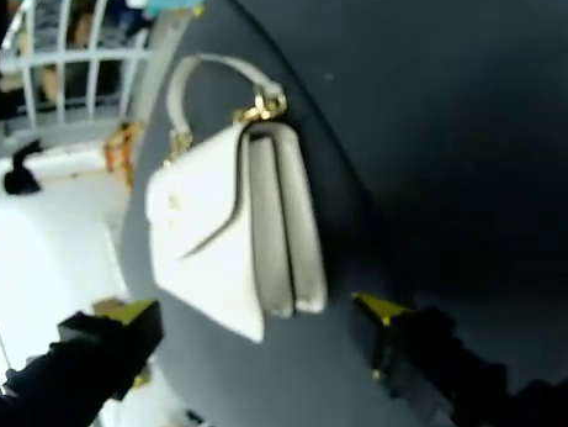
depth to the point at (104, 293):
85 in
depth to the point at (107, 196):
103 in
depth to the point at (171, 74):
12 in
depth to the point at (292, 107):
7 in
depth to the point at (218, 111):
9 in
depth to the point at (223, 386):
15 in
